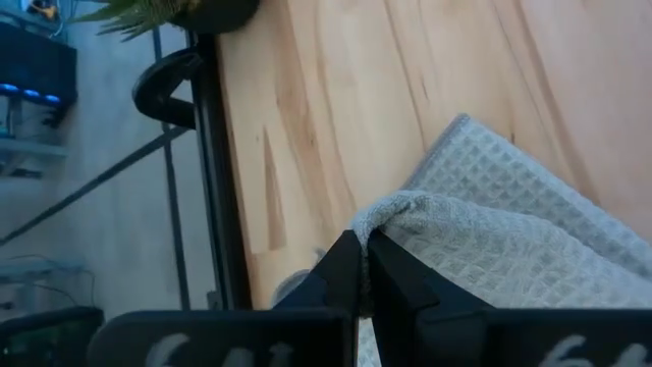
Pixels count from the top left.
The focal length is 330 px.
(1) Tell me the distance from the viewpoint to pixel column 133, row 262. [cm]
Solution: 200.2cm
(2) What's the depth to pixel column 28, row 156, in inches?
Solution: 109.1in
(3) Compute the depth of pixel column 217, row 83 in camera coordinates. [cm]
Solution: 31.9cm
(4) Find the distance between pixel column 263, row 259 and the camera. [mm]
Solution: 275mm
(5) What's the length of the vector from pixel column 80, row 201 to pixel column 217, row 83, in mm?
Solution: 2785mm
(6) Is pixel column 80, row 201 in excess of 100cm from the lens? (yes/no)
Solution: yes
